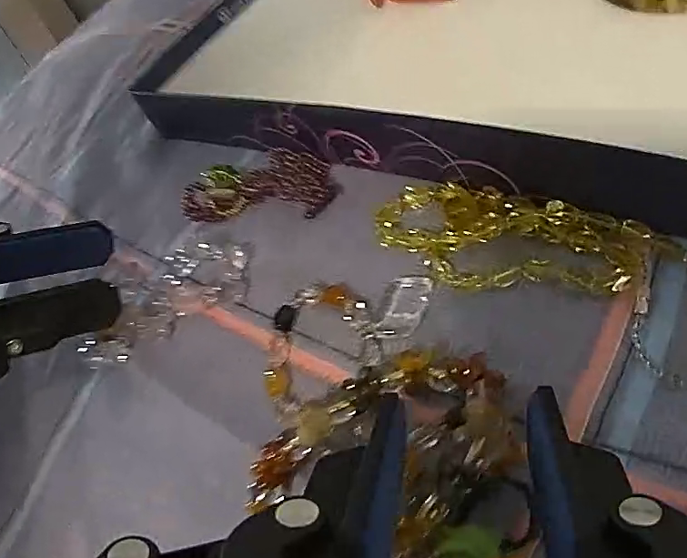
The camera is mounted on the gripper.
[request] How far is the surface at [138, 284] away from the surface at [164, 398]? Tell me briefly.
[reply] Roughly 58 mm in a straight line.
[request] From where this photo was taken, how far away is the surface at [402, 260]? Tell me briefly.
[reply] 168 mm or so.
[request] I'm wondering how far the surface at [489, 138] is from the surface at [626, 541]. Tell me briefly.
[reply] My estimate is 110 mm.
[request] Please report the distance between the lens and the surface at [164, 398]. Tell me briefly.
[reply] Roughly 178 mm from the viewpoint.
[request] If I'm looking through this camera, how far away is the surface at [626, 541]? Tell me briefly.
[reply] Its depth is about 66 mm.
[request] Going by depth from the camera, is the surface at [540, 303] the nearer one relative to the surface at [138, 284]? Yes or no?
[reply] yes
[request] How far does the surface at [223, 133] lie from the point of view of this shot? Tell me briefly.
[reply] Its depth is about 236 mm.
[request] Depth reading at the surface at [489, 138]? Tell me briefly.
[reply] Somewhere near 145 mm.
